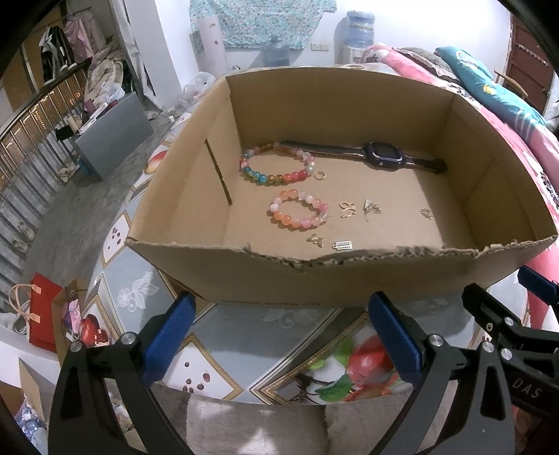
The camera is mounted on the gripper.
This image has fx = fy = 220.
Q1. Is it the spot at pixel <345, 194> or the spot at pixel <293, 138> that's closer to the camera?
Options: the spot at pixel <293, 138> | the spot at pixel <345, 194>
A1. the spot at pixel <345, 194>

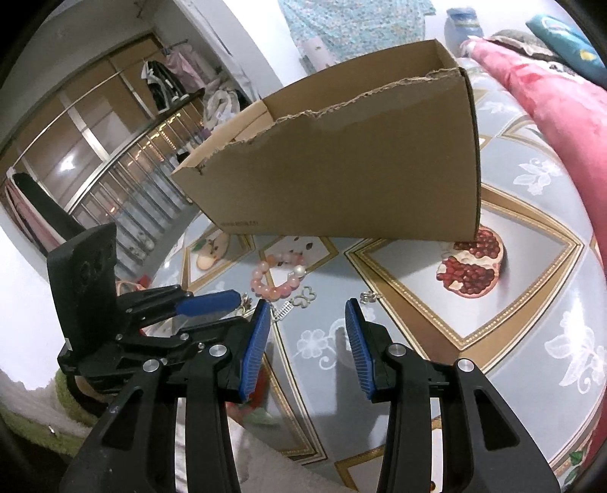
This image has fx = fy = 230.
Q2. Is it the spot at pixel <469, 130> or the spot at pixel <214, 295> that's closer to the camera?
Options: the spot at pixel <469, 130> | the spot at pixel <214, 295>
A2. the spot at pixel <469, 130>

